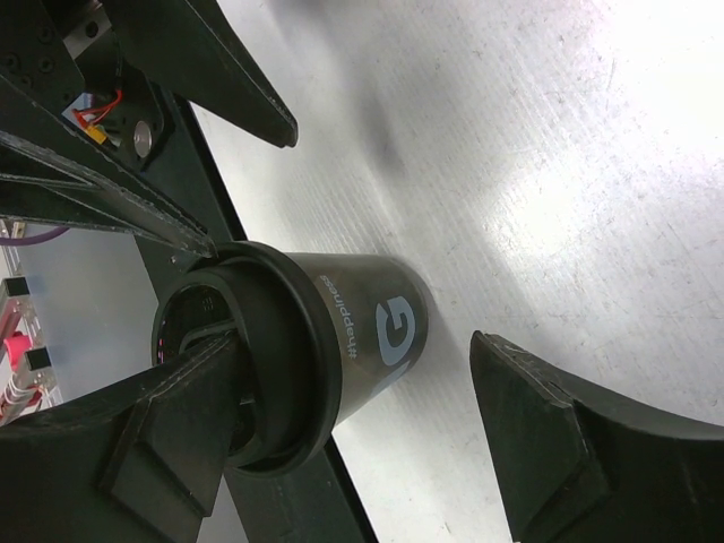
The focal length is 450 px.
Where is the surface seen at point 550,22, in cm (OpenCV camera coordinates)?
(7.5, -9.8, 17.4)

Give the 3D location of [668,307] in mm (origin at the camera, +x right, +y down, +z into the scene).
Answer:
(112, 14, 160)

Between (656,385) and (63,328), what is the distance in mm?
642

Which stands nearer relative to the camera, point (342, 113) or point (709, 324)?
point (709, 324)

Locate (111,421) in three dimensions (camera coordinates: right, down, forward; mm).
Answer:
(-42, 26, 75)

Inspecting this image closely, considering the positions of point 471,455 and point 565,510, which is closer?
point 565,510

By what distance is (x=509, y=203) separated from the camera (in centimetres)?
19.3

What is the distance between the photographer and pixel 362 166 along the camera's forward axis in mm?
242

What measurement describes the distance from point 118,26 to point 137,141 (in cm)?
25.5

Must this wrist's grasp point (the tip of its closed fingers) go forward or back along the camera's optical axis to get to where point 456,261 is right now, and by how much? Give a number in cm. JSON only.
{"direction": "forward", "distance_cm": 6.4}

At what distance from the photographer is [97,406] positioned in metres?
0.08

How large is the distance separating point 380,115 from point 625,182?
120 millimetres

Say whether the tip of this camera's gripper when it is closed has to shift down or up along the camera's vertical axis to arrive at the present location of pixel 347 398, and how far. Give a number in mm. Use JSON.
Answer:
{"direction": "down", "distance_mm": 27}

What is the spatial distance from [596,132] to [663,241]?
0.05 metres

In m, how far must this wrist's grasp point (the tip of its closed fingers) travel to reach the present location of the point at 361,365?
0.02

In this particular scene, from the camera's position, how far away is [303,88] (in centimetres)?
26.3

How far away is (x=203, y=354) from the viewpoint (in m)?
0.12

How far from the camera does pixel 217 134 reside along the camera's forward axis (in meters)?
0.32

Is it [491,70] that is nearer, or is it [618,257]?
[618,257]

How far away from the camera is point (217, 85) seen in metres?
0.16

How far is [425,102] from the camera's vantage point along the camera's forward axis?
21.3 cm

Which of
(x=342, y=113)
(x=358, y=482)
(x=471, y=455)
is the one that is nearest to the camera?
(x=471, y=455)

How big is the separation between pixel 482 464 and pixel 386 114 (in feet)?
0.59

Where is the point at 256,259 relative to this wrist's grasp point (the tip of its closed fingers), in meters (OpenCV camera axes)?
(-0.033, -0.022, 0.007)

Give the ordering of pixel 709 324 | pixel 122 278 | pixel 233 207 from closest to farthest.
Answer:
pixel 709 324, pixel 233 207, pixel 122 278

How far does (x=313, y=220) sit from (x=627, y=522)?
22.6 cm

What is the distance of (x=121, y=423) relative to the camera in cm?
7.8
